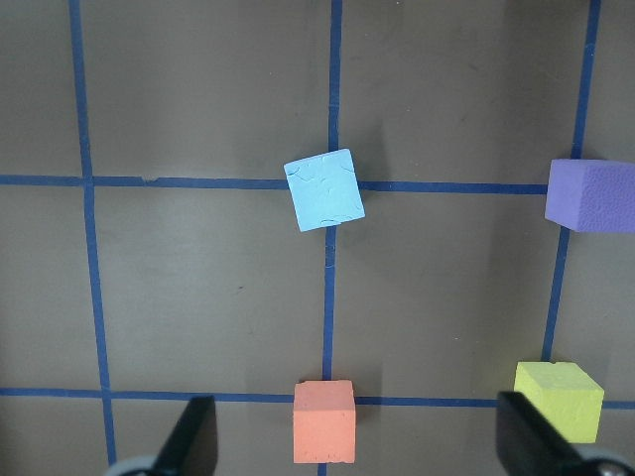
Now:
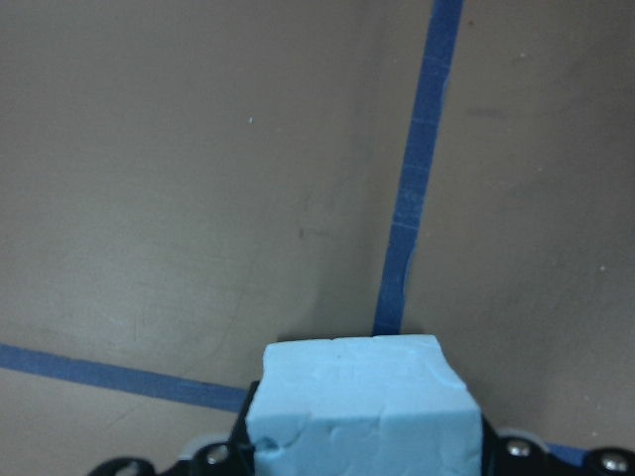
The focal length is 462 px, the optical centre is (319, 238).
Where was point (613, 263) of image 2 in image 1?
[411, 108]
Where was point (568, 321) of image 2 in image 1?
[399, 133]
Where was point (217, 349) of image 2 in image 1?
[270, 165]
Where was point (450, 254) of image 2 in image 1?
[352, 114]
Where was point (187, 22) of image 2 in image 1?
[241, 39]
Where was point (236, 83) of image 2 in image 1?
[263, 60]
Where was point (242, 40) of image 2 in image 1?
[263, 43]
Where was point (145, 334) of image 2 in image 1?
[241, 164]
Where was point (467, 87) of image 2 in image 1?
[348, 49]
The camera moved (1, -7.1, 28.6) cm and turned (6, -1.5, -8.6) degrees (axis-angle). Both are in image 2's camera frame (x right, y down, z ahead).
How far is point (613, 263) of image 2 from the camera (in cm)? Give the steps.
Same point in image 1: (411, 108)
Lens distortion: small
Corrected for the turn = (411, 108) rotated by (-6, 1.5, 8.6) degrees = (436, 174)
Shift in x = 436 − 613 = -177 px
Pixels from centre = 436 − 319 = 117 px
Depth = (focal length × move right − pixels from centre × move ahead) ÷ shift = (462 × 1 − 117 × 28.6) ÷ (-177) = (462 − 3346.2) ÷ (-177) = -2884.2 ÷ (-177) = 16.3 cm
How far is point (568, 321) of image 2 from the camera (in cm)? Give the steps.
Same point in image 1: (399, 133)
Lens distortion: small
Corrected for the turn = (399, 133) rotated by (-6, 1.5, 8.6) degrees = (421, 196)
Shift in x = 421 − 568 = -147 px
Pixels from centre = 421 − 319 = 102 px
Depth = (focal length × move right − pixels from centre × move ahead) ÷ shift = (462 × 1 − 102 × 28.6) ÷ (-147) = (462 − 2917.2) ÷ (-147) = -2455.2 ÷ (-147) = 16.7 cm
